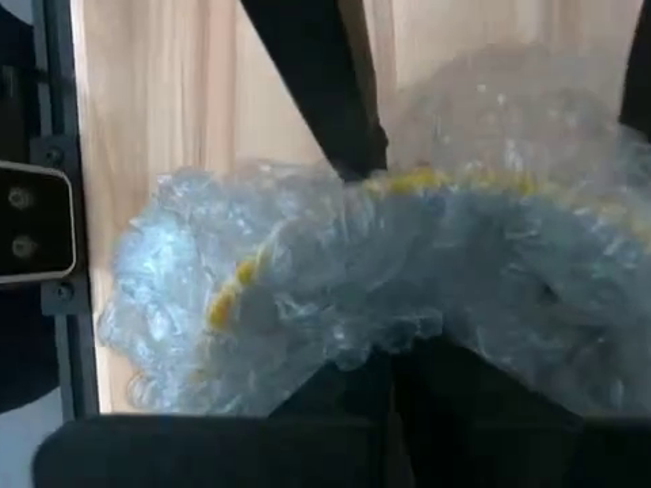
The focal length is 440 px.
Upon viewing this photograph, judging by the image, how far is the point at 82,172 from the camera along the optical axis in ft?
0.55

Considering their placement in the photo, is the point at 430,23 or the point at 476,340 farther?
the point at 430,23

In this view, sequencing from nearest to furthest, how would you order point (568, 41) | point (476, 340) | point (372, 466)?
point (372, 466) → point (476, 340) → point (568, 41)

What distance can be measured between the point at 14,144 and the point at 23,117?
0.45 inches

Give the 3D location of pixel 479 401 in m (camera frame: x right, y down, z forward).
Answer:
(0.021, 0.022, 0.060)

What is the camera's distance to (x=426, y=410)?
0.07 metres

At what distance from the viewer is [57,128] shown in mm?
169

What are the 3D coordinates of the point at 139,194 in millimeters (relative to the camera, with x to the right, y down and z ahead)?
(-67, -18, 161)

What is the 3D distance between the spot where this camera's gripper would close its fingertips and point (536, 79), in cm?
8.7

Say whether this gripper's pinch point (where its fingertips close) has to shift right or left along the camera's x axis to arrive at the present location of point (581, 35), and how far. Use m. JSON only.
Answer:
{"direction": "right", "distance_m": 0.061}

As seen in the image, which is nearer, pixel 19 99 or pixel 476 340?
pixel 476 340

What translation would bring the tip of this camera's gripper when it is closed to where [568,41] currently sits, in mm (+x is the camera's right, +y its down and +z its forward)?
(58, -80, 20)

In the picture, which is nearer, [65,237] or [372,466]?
[372,466]

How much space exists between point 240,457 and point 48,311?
0.566 ft

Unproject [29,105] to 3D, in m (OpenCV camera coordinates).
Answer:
(-0.112, -0.053, 0.171)

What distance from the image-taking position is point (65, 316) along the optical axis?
0.17 m

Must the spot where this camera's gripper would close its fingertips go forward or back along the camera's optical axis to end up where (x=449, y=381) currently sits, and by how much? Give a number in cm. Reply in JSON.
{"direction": "back", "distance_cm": 4.2}

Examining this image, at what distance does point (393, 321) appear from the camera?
0.09m

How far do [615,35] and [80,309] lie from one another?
8.00 inches

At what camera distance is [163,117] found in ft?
0.52

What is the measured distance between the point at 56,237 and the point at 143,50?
0.07 m

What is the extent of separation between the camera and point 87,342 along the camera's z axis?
0.17 metres

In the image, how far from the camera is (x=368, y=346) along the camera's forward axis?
0.261 ft

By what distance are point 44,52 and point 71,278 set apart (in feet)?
0.28

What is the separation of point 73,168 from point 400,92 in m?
0.12

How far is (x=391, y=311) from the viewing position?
3.49 inches

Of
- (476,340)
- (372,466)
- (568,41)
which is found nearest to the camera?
(372,466)
